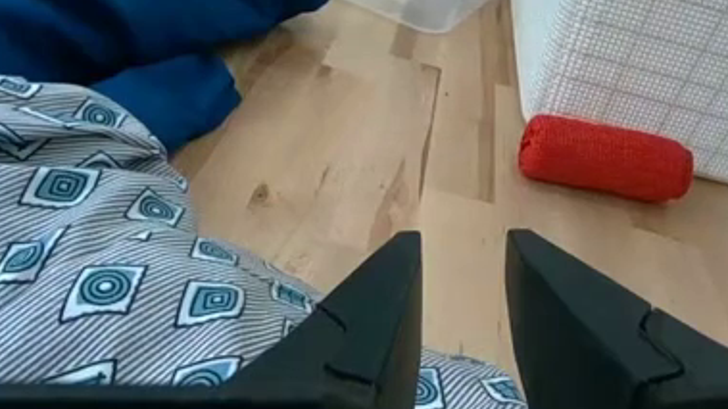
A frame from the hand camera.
fingertip-to-pale grey-blue patterned garment at pixel column 2, row 235 lateral offset: 12.1 cm left
